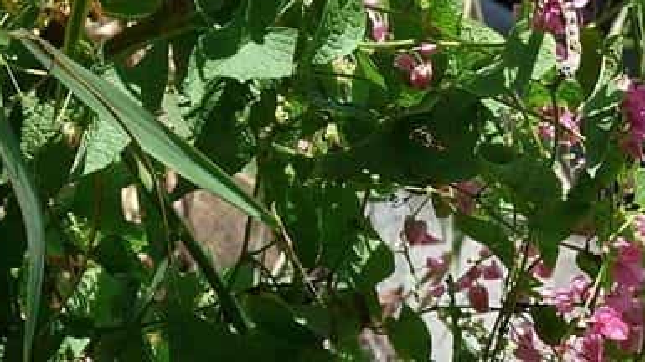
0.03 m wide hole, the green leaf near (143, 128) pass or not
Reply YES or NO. YES
